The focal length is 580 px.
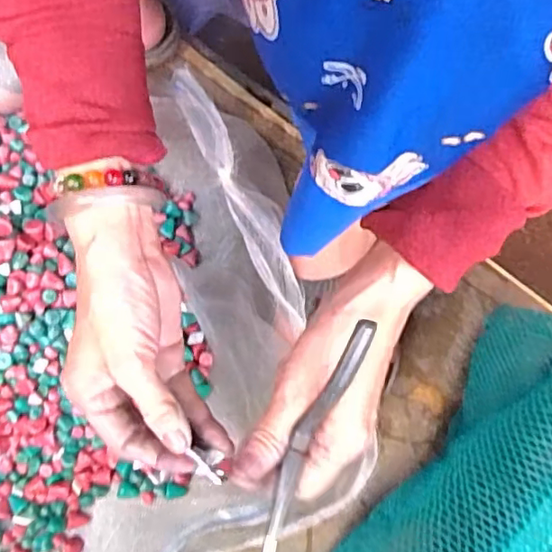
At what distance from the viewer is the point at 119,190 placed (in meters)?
0.29

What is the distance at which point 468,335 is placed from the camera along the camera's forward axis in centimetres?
48.8

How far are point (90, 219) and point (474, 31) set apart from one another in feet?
0.68

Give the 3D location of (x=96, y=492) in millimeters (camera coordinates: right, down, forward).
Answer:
(-142, 171, 441)

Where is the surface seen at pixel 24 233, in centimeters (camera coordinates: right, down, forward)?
(-19.6, -3.3, 44.0)

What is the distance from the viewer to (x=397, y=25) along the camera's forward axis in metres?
0.15

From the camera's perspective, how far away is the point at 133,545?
43.1 centimetres

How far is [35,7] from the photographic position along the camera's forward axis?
279 millimetres

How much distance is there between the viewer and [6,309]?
0.42 m

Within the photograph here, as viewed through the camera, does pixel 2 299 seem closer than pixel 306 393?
No

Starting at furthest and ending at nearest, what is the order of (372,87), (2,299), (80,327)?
(2,299)
(80,327)
(372,87)

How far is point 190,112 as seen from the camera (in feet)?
1.22

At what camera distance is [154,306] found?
0.30 meters

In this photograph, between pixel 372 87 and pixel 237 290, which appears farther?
pixel 237 290

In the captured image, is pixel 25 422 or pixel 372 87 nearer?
pixel 372 87

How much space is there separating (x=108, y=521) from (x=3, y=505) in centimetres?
8.4

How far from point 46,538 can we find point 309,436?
26.0cm

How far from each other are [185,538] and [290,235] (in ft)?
0.89

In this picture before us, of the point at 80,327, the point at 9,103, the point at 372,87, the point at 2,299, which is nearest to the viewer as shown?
the point at 372,87

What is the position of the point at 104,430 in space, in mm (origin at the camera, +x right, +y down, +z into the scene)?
(-92, 83, 300)

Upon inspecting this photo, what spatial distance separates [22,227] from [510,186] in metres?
0.35

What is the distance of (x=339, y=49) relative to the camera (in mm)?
172

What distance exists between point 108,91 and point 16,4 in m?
0.06
